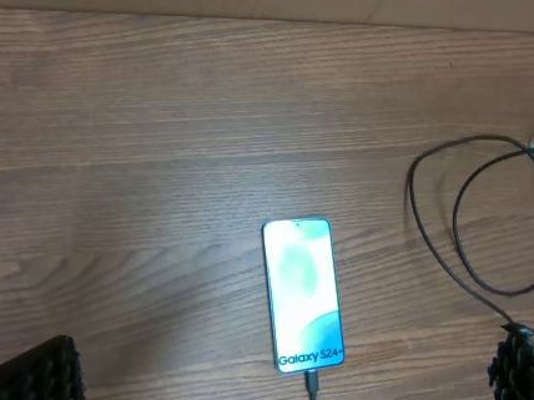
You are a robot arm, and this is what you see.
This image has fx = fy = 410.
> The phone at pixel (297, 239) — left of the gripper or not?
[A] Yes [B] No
B
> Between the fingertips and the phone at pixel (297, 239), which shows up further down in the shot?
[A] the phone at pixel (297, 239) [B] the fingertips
B
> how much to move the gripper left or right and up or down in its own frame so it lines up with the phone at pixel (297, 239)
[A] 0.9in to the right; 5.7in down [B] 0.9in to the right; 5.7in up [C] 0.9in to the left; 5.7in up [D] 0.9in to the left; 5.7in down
A
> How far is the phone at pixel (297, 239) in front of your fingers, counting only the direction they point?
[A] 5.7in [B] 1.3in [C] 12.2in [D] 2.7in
C
